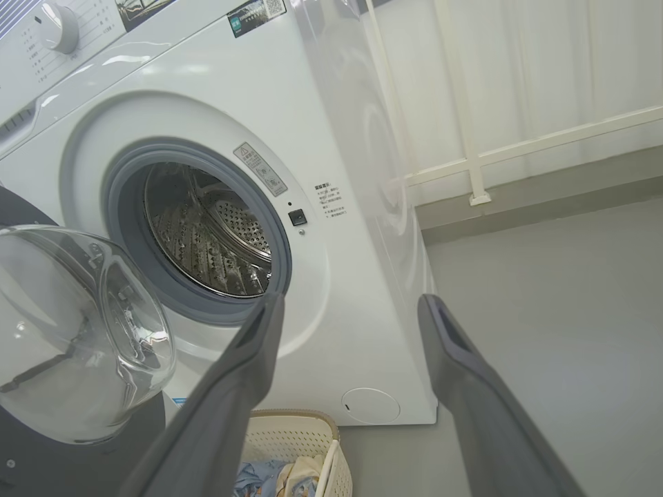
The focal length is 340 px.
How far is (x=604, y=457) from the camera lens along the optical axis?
458mm

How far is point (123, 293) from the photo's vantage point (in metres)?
0.472

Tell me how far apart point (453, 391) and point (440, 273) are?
1066 millimetres

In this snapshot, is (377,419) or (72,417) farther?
(377,419)

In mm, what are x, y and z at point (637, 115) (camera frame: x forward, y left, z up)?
(1051, -974, 426)

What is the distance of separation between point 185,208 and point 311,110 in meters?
0.594

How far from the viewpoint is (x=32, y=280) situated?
382 mm

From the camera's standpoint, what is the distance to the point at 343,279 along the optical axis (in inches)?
19.41

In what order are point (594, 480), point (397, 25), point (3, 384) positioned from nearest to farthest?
point (3, 384)
point (594, 480)
point (397, 25)

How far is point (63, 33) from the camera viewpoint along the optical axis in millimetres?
426

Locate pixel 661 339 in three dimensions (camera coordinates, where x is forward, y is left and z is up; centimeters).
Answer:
(59.2, -62.3, -17.0)

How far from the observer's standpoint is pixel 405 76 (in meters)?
1.239

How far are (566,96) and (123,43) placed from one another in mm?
1267

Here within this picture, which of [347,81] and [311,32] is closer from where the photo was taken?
[311,32]

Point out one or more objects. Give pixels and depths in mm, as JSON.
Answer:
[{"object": "washer", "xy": [341, 228], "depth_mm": 456}, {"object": "white railing", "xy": [520, 148], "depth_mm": 1196}]

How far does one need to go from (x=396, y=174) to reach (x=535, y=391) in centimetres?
50.9

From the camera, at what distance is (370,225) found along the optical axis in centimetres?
46.6

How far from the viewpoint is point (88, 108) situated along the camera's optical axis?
0.476 meters
